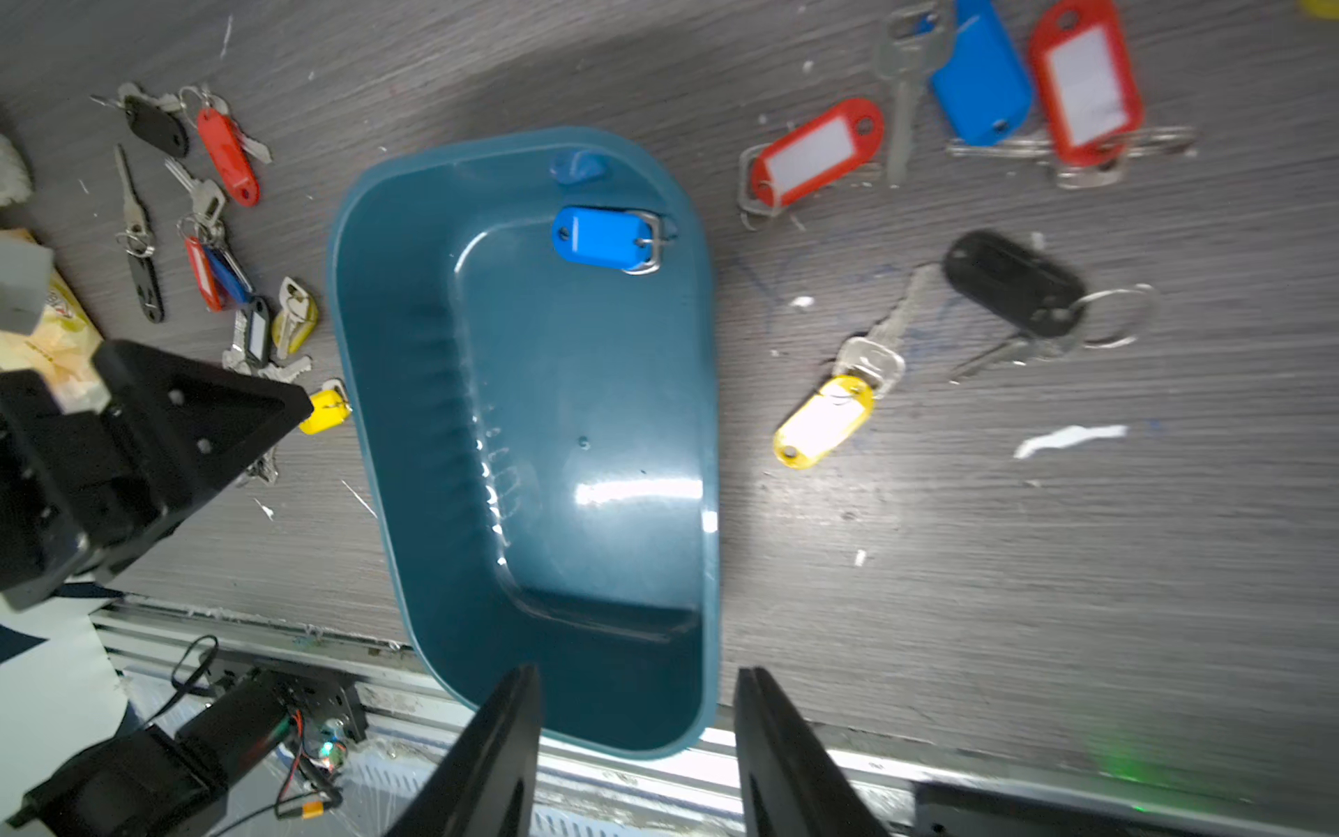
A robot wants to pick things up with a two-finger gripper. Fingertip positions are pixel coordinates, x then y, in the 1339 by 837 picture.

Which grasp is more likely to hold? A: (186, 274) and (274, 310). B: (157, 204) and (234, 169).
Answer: A

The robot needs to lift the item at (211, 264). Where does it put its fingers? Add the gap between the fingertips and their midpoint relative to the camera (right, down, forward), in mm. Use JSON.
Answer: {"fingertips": [[188, 292], [265, 268]], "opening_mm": 90, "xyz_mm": [-288, -89, 318]}

